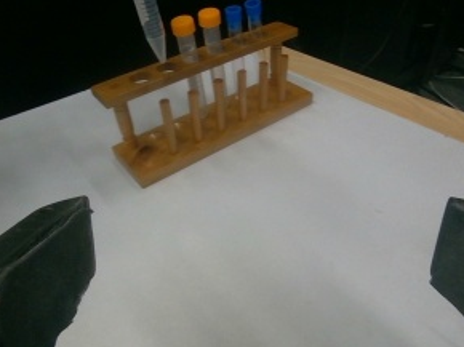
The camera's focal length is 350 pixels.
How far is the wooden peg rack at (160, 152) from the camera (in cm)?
39.5
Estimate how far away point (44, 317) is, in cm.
6.8
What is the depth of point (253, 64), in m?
0.537
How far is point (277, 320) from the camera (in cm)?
23.7
